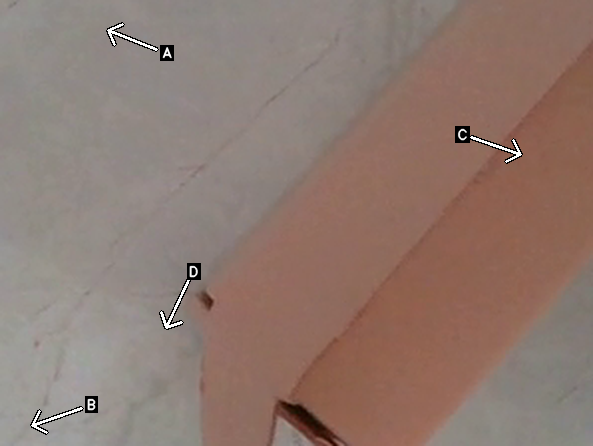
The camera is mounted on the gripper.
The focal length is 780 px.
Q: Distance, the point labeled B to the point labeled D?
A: approx. 52 mm
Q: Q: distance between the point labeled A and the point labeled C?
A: approx. 151 mm
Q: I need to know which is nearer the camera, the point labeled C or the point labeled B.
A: the point labeled C
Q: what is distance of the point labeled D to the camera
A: approx. 244 mm
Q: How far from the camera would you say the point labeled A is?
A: approx. 249 mm
